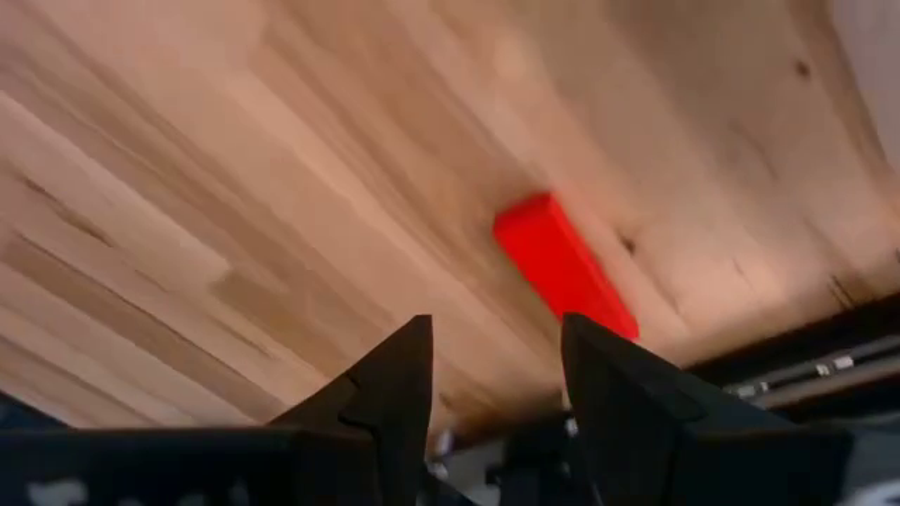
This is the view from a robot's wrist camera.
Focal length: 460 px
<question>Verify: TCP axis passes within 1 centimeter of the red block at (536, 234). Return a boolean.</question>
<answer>false</answer>
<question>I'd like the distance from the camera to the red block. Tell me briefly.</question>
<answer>Close to 20 centimeters.</answer>
